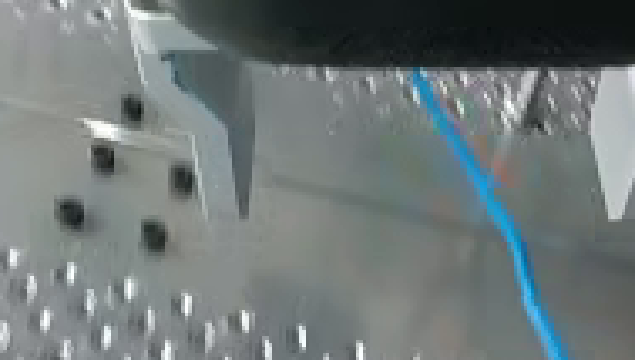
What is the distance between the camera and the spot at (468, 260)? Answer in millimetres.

377mm

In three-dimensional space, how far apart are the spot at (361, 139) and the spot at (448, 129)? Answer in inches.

1.4in

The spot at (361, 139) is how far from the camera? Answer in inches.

16.4in

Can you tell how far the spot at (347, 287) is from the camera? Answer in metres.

0.359m

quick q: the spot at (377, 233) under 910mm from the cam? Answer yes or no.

yes

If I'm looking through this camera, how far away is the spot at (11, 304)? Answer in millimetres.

334mm

